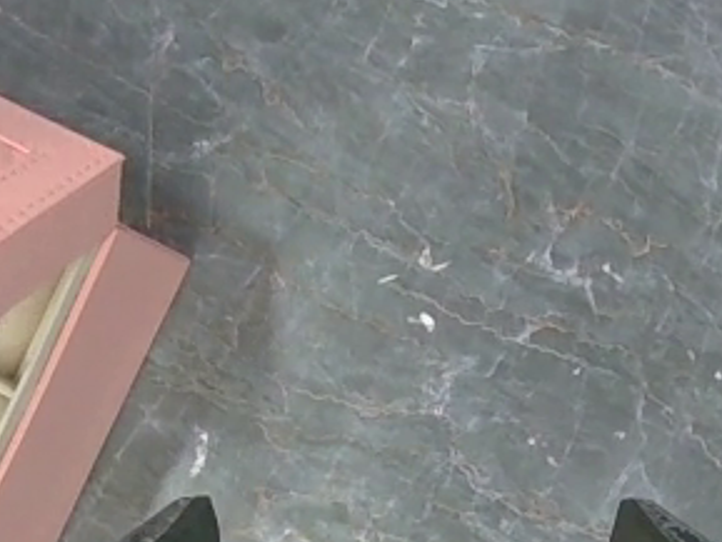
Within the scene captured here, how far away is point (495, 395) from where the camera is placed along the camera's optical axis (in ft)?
1.266

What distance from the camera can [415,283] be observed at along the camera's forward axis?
39.8 cm

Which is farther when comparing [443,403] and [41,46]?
[41,46]

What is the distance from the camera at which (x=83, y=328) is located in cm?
34.2

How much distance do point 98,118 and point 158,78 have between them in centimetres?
3.0

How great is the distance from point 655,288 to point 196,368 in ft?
0.620

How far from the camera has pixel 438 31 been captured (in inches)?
16.19

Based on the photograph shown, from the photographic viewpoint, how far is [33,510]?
0.366 metres

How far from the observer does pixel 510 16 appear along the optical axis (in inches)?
16.05

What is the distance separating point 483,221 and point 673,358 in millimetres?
93

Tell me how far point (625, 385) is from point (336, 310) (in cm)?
12.0

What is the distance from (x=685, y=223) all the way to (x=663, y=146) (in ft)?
0.106

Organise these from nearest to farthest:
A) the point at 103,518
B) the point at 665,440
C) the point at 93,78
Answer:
the point at 665,440 → the point at 103,518 → the point at 93,78

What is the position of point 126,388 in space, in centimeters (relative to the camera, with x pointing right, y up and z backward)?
(-9.5, -4.8, -40.1)

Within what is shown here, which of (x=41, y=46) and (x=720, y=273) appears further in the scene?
(x=41, y=46)

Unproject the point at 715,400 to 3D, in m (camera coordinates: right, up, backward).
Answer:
(0.139, -0.051, -0.372)

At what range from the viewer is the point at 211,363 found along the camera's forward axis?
15.97 inches

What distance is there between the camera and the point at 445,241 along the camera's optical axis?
0.398 meters

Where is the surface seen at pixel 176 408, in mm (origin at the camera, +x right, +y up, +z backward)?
(-76, -57, -405)

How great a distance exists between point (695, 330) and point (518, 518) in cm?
10.2

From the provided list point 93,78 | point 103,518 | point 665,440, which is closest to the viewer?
point 665,440

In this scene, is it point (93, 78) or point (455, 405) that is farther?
point (93, 78)

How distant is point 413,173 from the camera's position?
40.4 cm
